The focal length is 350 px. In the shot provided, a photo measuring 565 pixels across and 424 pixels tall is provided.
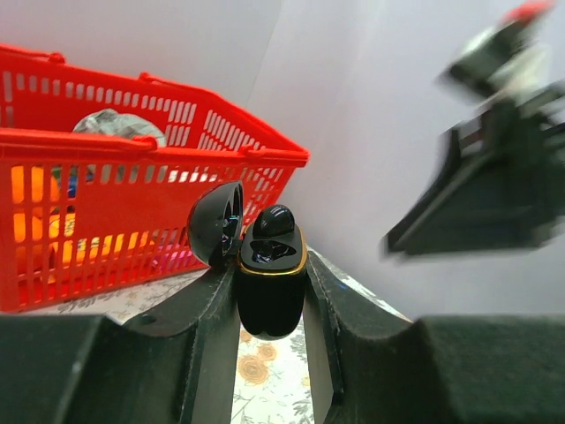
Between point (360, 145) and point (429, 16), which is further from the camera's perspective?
point (360, 145)

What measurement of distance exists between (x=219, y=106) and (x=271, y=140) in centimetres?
16.5

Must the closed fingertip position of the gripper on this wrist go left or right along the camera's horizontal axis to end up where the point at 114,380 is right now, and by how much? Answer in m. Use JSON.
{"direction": "left", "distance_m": 0.016}

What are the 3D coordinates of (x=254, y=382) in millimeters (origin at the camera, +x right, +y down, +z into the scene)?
(-27, 216, 443)

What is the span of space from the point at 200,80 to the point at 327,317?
2.580 ft

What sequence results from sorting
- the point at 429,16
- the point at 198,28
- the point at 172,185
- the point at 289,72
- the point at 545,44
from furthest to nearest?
the point at 289,72, the point at 198,28, the point at 429,16, the point at 545,44, the point at 172,185

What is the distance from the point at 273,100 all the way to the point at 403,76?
32.1 centimetres

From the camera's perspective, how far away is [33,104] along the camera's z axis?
528mm

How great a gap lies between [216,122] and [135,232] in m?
0.354

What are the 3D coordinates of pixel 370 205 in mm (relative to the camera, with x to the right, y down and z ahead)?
(210, -22, 769)

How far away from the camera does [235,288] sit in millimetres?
113

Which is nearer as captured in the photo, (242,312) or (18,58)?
(242,312)

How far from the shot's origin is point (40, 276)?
0.388m

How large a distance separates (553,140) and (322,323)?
224mm

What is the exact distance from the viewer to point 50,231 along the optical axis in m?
0.366

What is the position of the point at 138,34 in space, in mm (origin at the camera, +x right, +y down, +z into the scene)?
(-247, -326, 616)

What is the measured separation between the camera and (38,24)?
50.1 centimetres

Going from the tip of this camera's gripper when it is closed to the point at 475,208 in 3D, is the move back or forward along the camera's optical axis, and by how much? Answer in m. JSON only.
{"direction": "forward", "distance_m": 0.076}

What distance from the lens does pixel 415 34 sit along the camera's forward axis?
0.660m

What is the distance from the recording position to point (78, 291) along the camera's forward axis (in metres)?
0.441

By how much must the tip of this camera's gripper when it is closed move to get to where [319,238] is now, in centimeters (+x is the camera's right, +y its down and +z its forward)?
(10.9, 3.8, 70.9)

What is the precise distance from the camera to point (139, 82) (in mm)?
620

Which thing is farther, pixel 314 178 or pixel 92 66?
pixel 314 178

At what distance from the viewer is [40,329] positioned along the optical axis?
0.111 feet

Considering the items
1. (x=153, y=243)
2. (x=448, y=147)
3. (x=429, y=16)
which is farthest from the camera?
(x=429, y=16)

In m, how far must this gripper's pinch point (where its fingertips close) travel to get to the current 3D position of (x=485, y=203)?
0.160

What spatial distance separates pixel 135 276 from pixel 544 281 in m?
0.688
